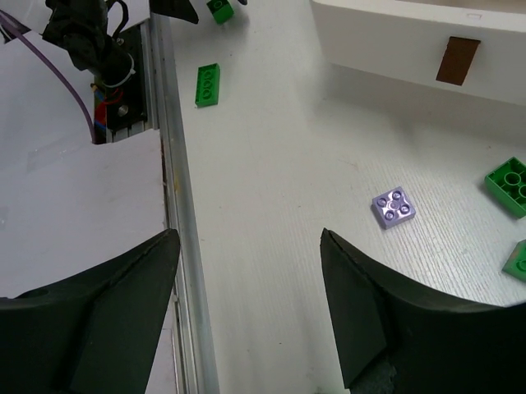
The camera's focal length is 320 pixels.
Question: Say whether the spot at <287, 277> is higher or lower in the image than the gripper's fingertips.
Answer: lower

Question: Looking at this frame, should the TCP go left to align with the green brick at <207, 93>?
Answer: yes

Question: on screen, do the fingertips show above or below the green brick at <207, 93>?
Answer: below

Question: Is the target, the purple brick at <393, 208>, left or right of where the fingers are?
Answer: right

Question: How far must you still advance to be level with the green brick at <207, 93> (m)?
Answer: 0.328

